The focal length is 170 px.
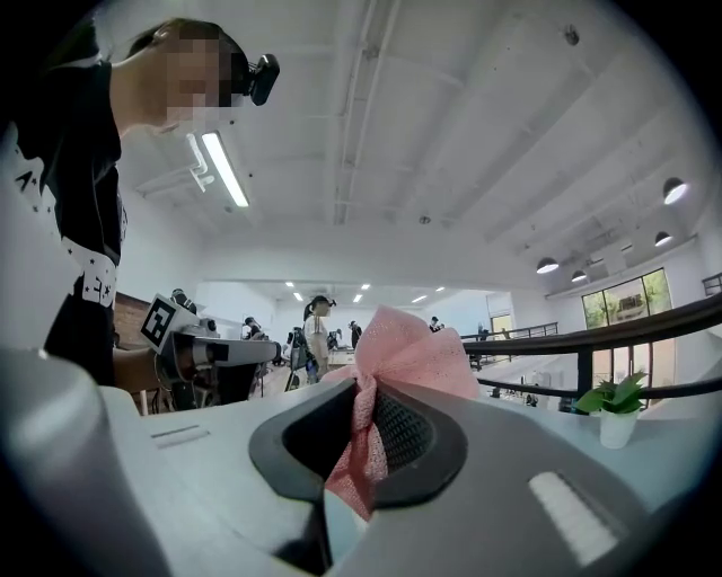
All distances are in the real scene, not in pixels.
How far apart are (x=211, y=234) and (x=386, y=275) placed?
3.92 meters

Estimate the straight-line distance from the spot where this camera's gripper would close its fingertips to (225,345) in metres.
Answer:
0.16

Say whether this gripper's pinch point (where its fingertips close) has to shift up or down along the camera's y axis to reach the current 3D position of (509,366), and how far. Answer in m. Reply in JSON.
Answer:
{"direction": "down", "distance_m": 1.860}

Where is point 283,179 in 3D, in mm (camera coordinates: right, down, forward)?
(-1263, -1862, 2347)

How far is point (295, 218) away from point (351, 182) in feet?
4.90

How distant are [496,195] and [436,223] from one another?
1557 millimetres

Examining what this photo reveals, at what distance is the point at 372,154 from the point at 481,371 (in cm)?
513.3

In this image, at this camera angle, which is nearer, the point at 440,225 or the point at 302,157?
the point at 302,157

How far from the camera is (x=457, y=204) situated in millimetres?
3223

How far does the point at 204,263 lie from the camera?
2.77m

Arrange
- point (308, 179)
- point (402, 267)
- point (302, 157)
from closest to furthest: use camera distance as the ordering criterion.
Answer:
point (302, 157) → point (308, 179) → point (402, 267)

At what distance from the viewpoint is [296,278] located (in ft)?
10.23

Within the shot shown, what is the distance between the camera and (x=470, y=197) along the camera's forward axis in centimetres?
296.1

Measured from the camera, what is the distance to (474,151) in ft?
6.53

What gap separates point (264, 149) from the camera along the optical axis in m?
1.77

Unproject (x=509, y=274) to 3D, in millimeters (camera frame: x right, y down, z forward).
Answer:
(4679, -586, 4337)

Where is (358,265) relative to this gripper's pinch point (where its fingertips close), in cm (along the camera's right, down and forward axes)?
(-4.5, -61.1, 329.9)

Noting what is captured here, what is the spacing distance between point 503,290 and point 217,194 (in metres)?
7.44

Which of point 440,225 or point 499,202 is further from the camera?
point 440,225

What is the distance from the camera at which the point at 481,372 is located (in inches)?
134.82

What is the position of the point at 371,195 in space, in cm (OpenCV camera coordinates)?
(21.0, -186.8, 298.5)

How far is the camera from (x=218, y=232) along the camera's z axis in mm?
2920

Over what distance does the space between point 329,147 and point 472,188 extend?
2.83 meters

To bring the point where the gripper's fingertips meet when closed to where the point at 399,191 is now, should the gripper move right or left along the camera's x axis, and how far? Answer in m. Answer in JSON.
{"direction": "right", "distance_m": 0.750}

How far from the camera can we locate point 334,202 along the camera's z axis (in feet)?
9.28

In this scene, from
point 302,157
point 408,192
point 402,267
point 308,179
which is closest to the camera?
point 302,157

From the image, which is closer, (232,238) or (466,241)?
(232,238)
